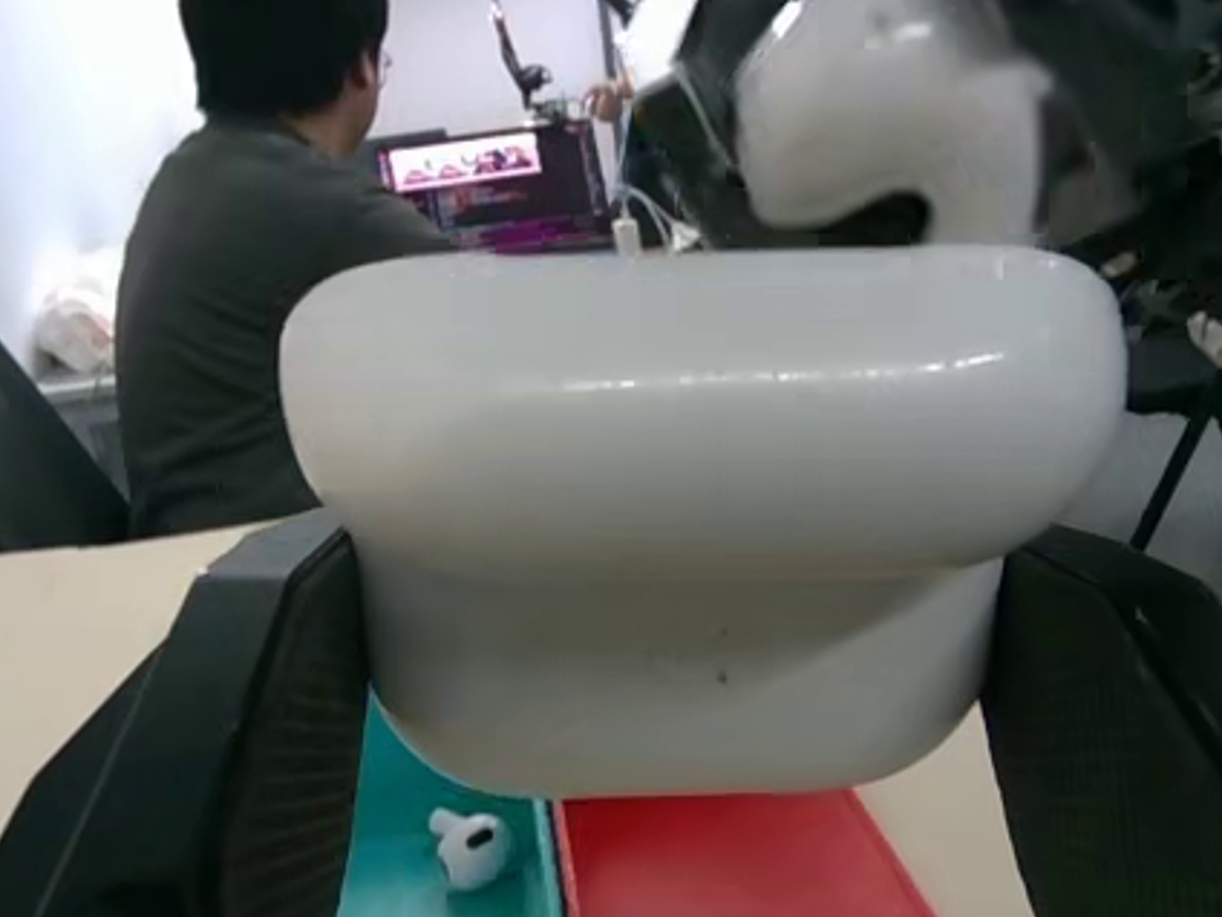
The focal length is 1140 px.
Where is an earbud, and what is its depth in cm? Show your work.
Position in the image: (476, 840)
Edges: (439, 857), (507, 834)
Span in the image = sqrt((507 - 439)^2 + (857 - 834)^2) = 72 px
Actual span ≈ 2.0 cm
Depth = focal length * actual span / span in the image = 1140 * 2.0 / 72 = 31.7 cm
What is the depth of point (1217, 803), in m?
0.06
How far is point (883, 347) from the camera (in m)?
0.07
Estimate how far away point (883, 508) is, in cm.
7.3
